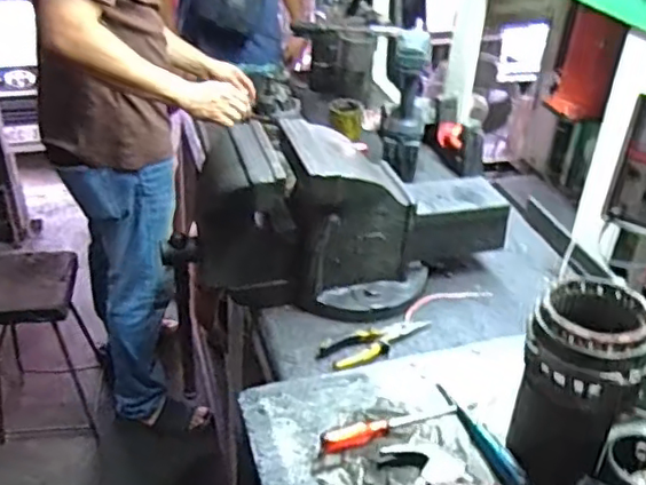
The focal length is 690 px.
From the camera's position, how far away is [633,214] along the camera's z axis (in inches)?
34.04

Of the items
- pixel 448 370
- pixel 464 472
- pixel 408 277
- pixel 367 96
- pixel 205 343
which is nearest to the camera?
pixel 464 472

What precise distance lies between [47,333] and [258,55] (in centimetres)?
105.6

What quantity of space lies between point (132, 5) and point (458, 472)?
105.1 centimetres

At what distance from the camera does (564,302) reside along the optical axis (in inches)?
30.23

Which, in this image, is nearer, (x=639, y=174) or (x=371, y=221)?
(x=639, y=174)

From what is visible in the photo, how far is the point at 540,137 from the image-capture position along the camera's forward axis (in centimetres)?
201.6

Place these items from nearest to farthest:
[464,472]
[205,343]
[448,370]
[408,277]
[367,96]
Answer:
[464,472]
[448,370]
[408,277]
[367,96]
[205,343]

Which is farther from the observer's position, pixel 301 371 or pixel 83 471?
pixel 83 471

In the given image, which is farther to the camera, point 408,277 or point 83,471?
point 83,471

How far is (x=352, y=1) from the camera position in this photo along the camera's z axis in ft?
6.127

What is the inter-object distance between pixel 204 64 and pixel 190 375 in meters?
0.866

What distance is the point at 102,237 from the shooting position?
1711 mm

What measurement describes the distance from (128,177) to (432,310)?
2.499 ft

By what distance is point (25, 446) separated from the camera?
1.887 metres

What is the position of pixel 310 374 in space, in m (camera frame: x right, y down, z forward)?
(-0.018, 0.195, 1.016)

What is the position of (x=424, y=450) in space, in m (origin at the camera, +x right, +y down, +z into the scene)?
(0.123, 0.252, 0.837)

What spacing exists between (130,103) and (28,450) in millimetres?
1047

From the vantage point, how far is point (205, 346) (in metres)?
1.962

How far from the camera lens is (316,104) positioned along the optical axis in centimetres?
191.2

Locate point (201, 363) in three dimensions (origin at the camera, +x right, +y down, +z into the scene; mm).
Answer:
(-349, 346, 1974)

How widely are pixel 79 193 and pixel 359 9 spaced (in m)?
0.890

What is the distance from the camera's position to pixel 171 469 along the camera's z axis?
1789 mm
